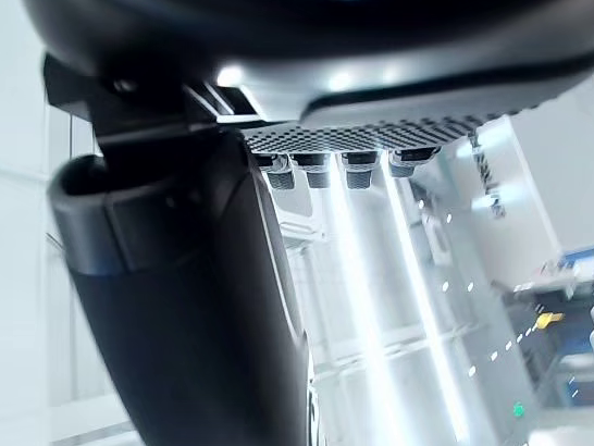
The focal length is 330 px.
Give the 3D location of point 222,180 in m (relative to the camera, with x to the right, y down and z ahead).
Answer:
(-0.013, -0.007, 0.057)

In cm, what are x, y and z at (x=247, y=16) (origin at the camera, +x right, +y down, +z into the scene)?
(-0.7, -2.8, 4.6)

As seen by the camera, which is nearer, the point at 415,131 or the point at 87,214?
the point at 87,214

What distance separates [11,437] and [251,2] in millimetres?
1678

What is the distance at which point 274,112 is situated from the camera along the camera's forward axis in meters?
0.065

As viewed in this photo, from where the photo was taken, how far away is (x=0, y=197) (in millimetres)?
1327

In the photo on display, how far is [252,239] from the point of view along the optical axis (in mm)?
64

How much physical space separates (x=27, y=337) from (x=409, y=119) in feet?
5.439

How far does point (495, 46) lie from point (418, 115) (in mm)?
20

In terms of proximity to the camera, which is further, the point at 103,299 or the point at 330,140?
the point at 330,140

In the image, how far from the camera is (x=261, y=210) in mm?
68

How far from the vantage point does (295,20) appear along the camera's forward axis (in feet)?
0.152

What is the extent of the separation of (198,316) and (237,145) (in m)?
0.032

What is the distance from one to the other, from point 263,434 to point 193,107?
62 mm

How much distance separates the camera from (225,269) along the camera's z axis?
0.056 metres

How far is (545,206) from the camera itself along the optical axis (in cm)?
103.6

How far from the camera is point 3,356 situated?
47.46 inches

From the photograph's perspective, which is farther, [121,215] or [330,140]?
[330,140]

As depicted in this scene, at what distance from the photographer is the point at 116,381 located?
0.059m

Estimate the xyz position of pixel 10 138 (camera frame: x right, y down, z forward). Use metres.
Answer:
(-1.151, -0.338, 1.403)

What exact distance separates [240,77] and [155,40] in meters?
0.012
